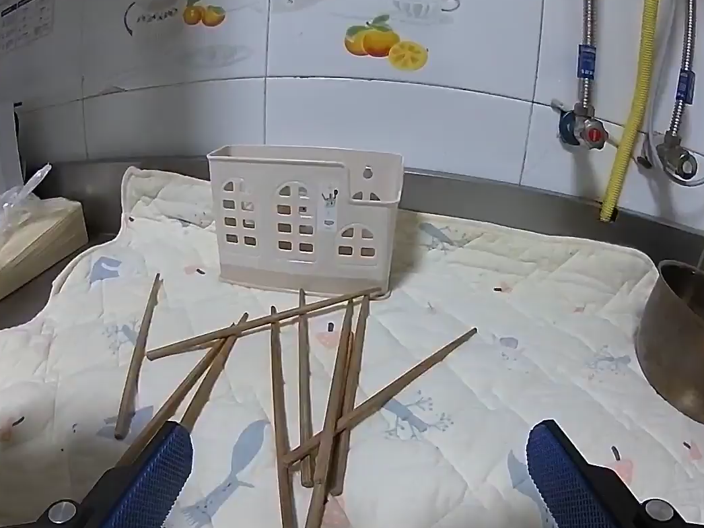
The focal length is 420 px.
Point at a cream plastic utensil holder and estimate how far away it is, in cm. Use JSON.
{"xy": [302, 216], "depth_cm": 39.3}
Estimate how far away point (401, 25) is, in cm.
40.2
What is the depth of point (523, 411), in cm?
30.4
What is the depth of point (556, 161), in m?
0.452
